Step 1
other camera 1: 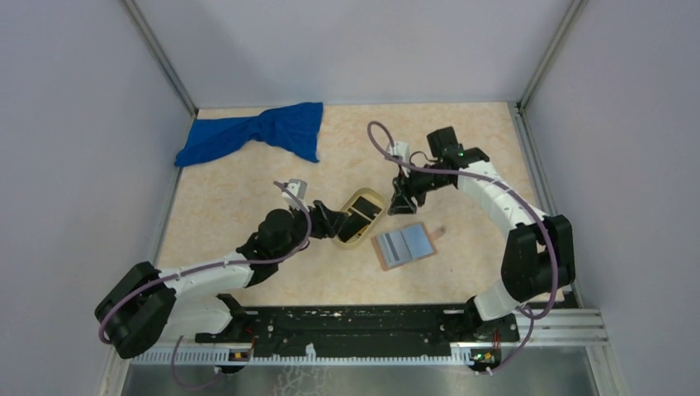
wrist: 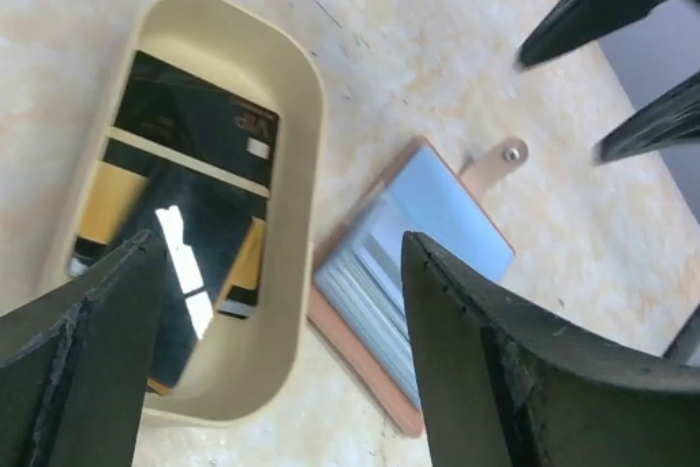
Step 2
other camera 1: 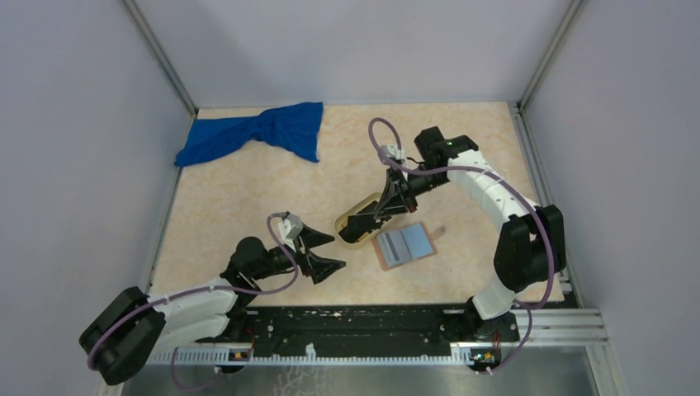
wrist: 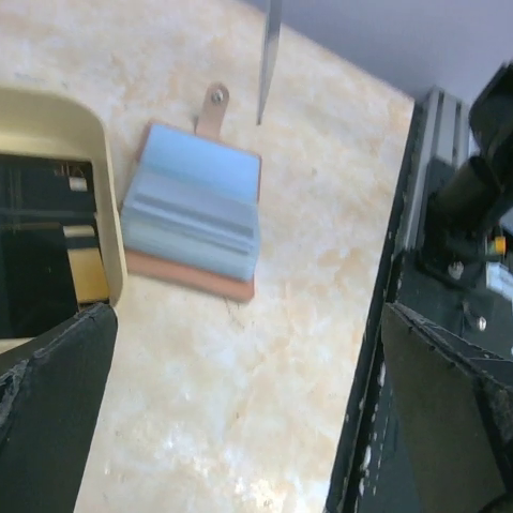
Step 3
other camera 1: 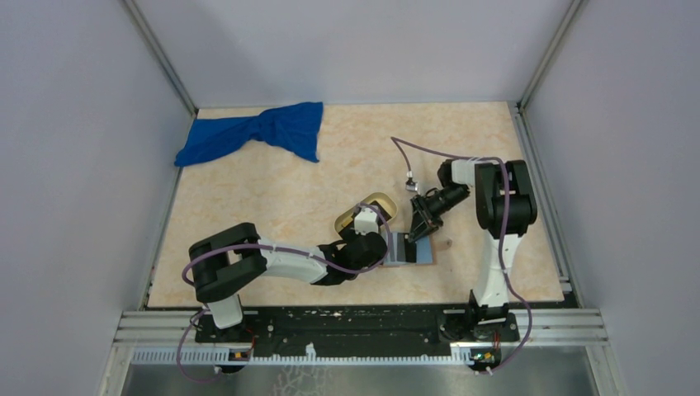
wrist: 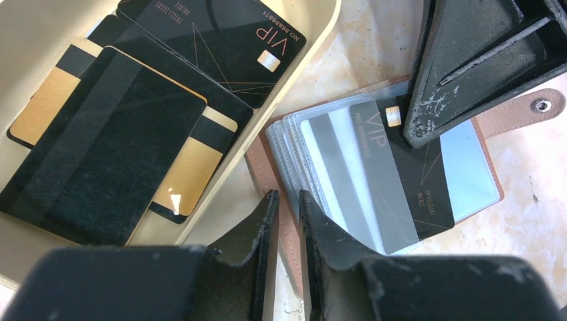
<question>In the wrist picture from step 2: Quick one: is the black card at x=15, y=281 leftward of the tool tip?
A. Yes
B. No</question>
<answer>A</answer>
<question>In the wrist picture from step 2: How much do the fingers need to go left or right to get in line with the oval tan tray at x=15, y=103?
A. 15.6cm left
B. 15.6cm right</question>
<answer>A</answer>
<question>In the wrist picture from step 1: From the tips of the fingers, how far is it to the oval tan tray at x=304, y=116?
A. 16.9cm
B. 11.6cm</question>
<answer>A</answer>
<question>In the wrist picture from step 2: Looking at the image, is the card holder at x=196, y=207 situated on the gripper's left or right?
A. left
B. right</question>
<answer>A</answer>
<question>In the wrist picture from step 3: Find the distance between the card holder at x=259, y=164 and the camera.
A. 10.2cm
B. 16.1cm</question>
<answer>B</answer>
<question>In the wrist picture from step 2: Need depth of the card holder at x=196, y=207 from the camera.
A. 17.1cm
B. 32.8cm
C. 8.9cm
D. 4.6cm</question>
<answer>B</answer>
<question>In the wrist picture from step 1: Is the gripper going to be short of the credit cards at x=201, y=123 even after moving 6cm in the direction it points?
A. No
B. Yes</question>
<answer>B</answer>
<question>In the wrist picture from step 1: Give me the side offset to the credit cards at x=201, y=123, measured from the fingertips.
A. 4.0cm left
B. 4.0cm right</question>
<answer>A</answer>
